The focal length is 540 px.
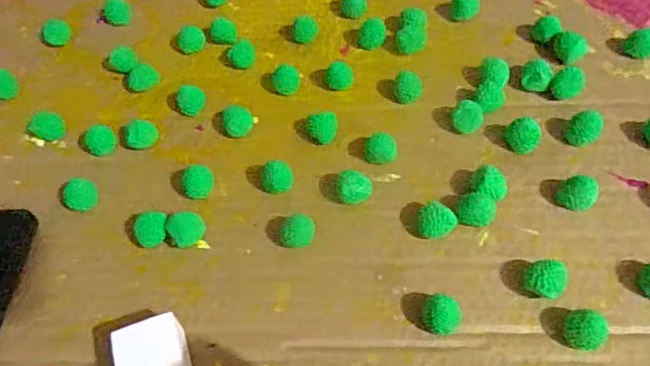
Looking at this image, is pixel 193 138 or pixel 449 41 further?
pixel 449 41

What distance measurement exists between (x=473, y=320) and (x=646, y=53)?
0.232 m

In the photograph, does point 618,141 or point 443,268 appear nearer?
point 443,268

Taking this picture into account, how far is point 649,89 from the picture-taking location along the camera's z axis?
37.0cm

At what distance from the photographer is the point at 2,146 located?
35.4cm

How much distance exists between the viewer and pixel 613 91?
36.8 centimetres

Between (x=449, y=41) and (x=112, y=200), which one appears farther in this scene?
(x=449, y=41)

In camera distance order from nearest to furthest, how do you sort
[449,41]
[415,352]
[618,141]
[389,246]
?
[415,352], [389,246], [618,141], [449,41]

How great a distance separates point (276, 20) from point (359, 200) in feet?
0.583

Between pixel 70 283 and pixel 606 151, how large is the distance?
0.326 m

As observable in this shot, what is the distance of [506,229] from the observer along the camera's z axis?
0.313 meters

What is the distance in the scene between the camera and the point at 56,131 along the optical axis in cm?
35.5

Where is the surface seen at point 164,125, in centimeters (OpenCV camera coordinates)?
(-10.9, -3.9, 36.2)

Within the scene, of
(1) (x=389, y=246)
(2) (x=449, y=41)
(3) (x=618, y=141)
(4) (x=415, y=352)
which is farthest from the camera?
(2) (x=449, y=41)

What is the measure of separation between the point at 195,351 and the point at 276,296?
0.163 ft

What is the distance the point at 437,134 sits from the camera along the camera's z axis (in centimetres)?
35.4

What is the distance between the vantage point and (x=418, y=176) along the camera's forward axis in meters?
0.337

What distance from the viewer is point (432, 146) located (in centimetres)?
35.0

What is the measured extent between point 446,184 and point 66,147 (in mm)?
247

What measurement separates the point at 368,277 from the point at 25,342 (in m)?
0.183

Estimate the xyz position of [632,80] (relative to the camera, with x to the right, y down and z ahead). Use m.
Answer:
(0.207, -0.070, 0.374)

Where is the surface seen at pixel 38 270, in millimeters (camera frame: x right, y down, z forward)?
(-162, 49, 302)

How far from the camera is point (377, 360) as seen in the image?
274 millimetres
